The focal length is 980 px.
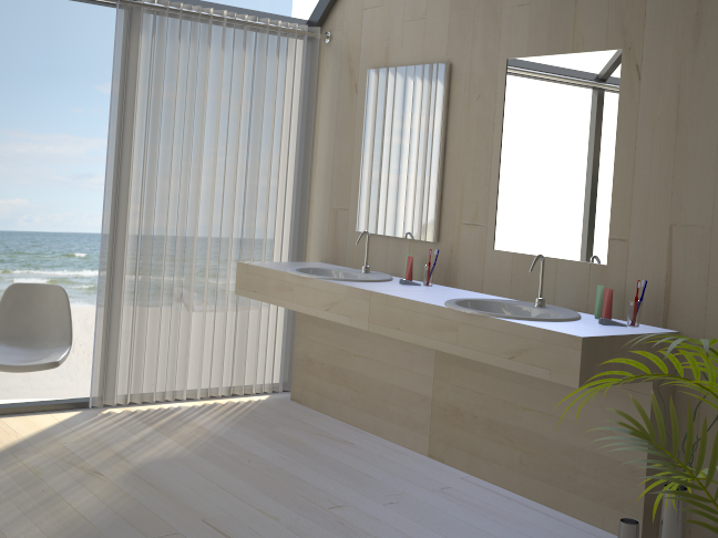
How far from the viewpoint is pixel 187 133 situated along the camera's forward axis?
5.10 meters

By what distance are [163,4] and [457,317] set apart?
2.34m

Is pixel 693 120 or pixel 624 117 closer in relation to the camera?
pixel 693 120

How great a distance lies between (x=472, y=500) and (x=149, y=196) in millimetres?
2254

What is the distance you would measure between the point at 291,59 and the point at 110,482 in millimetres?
2544

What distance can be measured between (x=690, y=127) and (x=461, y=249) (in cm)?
134

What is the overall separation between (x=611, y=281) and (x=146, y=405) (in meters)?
2.58

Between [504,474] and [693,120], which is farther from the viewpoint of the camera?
[504,474]

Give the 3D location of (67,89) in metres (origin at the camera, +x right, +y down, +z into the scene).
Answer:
(-4.36, -2.69, 14.55)

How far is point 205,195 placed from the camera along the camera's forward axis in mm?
5207

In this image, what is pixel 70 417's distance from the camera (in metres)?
4.87

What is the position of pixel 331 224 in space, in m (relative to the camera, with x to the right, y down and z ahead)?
(-0.15, -0.25, 5.48)

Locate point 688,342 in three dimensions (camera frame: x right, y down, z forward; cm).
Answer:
(121, 27, 360)

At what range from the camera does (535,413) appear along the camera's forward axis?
13.3ft

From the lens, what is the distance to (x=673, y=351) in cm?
362

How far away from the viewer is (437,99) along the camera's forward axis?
471 cm

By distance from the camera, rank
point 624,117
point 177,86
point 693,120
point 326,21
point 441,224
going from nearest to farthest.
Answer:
1. point 693,120
2. point 624,117
3. point 441,224
4. point 177,86
5. point 326,21

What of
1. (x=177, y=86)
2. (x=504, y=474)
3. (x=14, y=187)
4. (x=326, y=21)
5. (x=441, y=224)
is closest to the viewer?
(x=504, y=474)

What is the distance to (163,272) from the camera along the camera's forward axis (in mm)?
5081

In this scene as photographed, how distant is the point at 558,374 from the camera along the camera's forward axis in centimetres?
341

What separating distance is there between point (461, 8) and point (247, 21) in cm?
124

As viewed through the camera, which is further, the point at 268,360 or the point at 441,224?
the point at 268,360

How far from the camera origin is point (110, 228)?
491 centimetres
